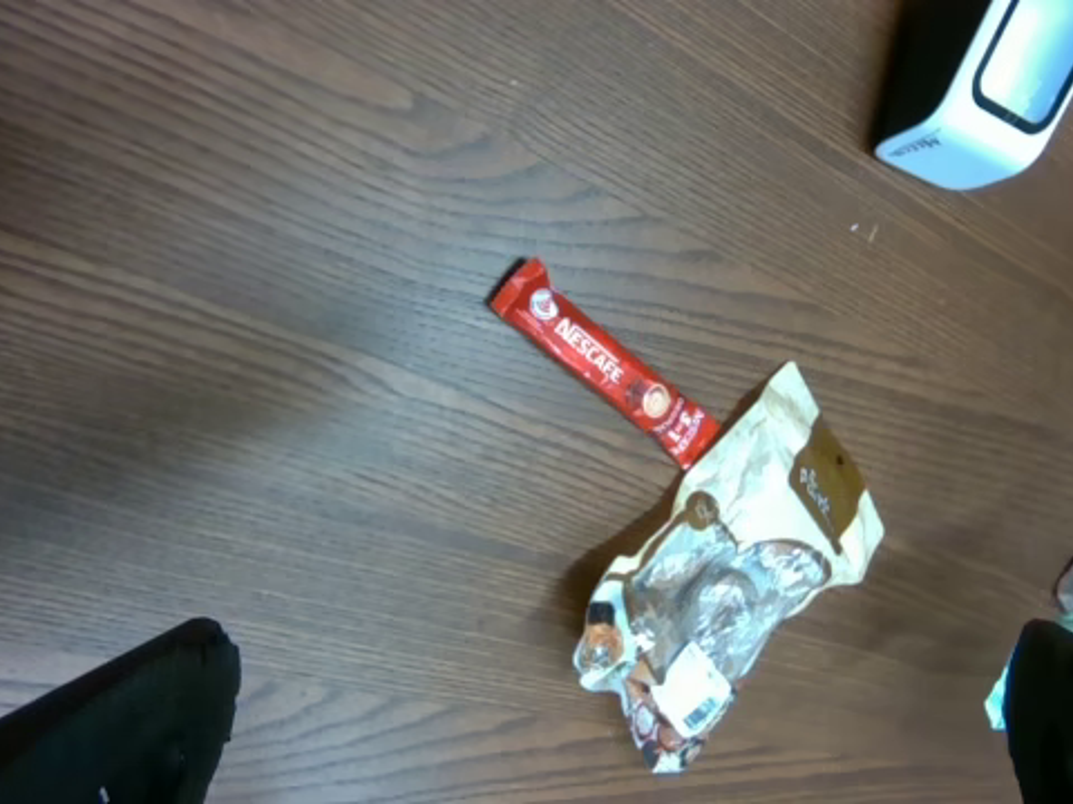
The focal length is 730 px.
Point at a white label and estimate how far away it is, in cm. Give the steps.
Location: (694, 691)
Opposite edges: (667, 717), (716, 668)
Apparent span = √((716 - 667)² + (717 - 668)²) = 69 px
Actual span ≈ 3.9 cm
Depth = focal length · actual span / apparent span = 730 · 3.9 / 69 = 41.3 cm
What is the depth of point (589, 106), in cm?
37.5
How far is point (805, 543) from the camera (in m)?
0.440
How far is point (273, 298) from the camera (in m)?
0.322
